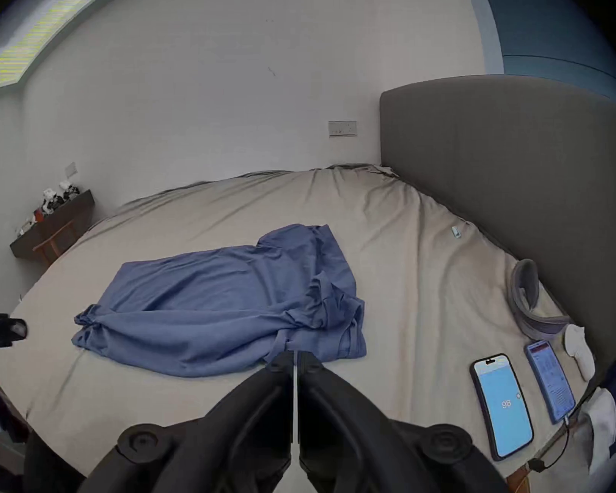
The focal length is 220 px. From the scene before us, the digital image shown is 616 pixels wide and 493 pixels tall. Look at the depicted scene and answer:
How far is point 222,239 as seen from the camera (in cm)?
60.0

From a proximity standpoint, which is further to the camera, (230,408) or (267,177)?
(267,177)

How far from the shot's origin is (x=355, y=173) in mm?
1173

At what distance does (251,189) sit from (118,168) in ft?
3.76

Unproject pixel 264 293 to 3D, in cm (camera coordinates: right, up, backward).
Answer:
(-8.3, -8.8, -39.7)

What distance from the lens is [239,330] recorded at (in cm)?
28.8

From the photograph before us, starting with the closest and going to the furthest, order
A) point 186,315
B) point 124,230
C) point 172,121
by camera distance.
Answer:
point 186,315
point 124,230
point 172,121

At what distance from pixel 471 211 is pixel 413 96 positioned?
591 millimetres

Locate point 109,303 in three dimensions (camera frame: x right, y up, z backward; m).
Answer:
(-0.493, -0.131, -0.372)

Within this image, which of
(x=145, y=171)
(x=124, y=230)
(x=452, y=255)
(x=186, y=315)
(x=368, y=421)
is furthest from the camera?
(x=145, y=171)

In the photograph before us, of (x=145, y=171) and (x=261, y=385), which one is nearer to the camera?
(x=261, y=385)

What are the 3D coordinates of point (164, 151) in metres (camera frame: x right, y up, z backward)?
(-0.937, 0.655, -1.150)

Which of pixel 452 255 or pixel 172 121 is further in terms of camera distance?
pixel 172 121

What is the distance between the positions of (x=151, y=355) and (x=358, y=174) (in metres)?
1.21

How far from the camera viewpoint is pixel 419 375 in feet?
0.78

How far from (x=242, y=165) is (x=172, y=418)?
4.459 feet

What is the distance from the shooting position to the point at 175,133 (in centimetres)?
110.0

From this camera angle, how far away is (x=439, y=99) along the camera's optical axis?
609mm

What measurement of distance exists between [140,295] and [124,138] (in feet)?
4.58

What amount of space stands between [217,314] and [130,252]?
52.5 centimetres

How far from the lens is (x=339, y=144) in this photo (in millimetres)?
1282

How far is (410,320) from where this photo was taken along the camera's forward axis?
1.041ft

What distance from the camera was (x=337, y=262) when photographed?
46.0 cm
